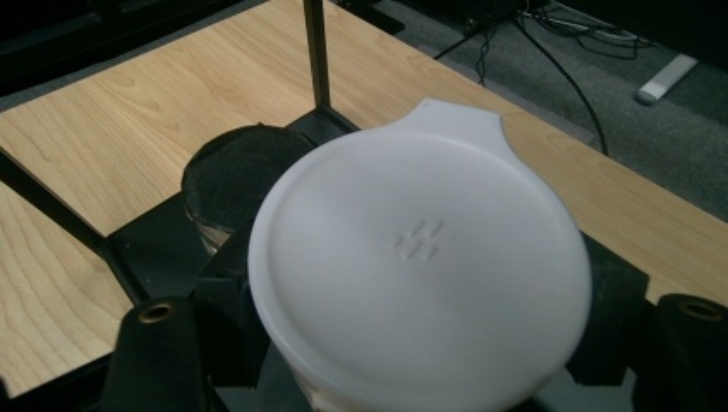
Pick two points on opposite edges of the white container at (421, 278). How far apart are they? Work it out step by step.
Actual size ≈ 5.0 cm
Opposite edges: (276, 346), (560, 204)
Apparent size = √((560 - 276)² + (346 - 204)²) = 318 px
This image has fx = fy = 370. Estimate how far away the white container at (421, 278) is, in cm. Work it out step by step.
Distance = focal length × actual size / apparent size = 370 × 5.0 / 318 = 5.8 cm
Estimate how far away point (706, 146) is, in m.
1.21
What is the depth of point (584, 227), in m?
0.28
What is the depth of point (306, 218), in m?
0.06
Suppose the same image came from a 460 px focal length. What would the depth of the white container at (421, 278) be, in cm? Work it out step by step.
Distance = focal length × actual size / apparent size = 460 × 5.0 / 318 = 7.2 cm
